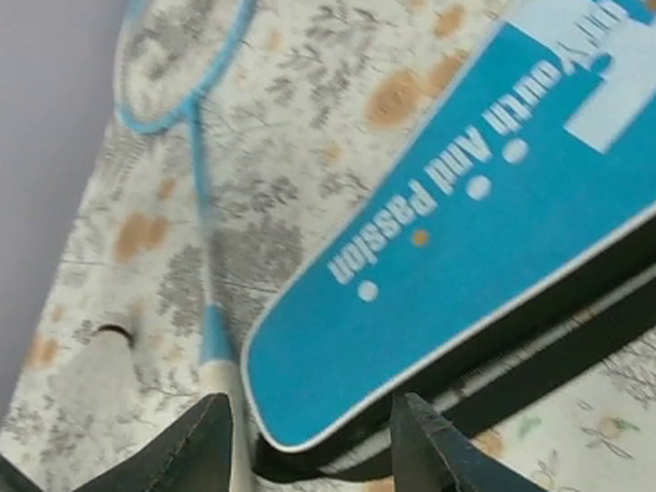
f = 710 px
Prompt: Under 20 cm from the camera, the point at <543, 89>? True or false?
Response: false

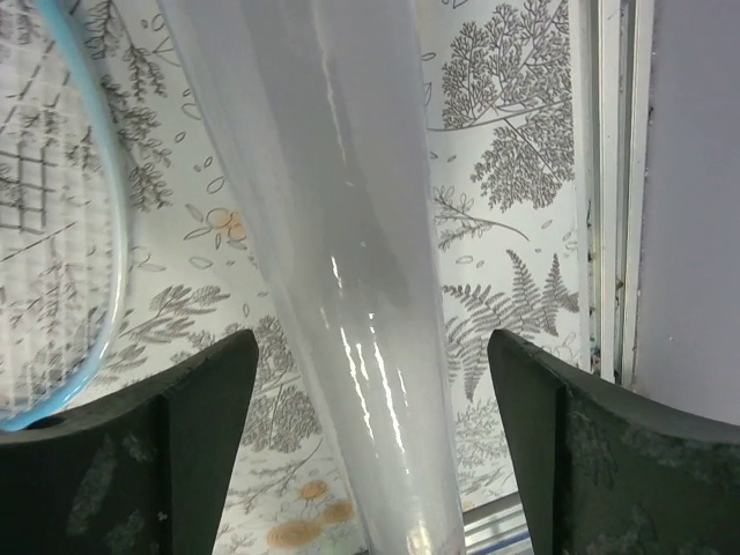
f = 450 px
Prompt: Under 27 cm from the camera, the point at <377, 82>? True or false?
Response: true

